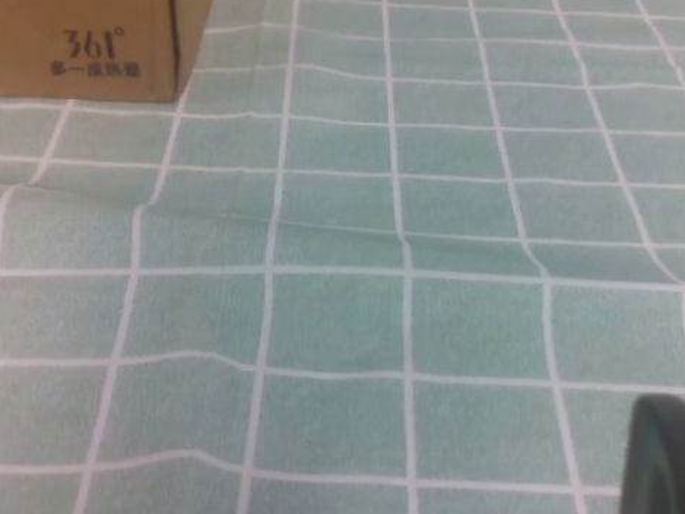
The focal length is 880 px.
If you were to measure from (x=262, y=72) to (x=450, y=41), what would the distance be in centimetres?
10.0

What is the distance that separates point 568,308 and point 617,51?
20.2cm

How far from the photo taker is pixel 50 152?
1.204ft

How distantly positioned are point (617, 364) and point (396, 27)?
24.4 centimetres

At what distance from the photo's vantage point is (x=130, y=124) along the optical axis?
385 mm

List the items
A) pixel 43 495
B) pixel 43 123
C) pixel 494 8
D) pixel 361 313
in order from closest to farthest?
pixel 43 495 → pixel 361 313 → pixel 43 123 → pixel 494 8

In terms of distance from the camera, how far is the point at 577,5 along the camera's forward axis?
0.49 m

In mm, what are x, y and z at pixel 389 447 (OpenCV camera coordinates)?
(14, 56, 259)

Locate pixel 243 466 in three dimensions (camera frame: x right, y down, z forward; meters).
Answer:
(-0.029, 0.060, 0.253)

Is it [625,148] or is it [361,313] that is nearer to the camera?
[361,313]

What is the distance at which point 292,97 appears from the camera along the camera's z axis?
40.7 cm

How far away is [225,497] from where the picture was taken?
0.804ft

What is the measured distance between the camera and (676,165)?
37.7 centimetres

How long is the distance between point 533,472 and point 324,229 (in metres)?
0.12

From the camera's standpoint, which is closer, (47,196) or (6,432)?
(6,432)

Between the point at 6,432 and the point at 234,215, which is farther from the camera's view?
the point at 234,215

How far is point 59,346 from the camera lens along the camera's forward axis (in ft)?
0.93

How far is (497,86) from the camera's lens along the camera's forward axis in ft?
1.38

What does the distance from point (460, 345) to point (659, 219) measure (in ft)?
0.37

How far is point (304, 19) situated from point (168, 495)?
29.1 cm

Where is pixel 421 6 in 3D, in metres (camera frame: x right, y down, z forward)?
(0.042, -0.134, 0.483)

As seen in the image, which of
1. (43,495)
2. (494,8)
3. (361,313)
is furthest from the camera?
(494,8)

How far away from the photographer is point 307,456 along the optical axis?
0.26 meters
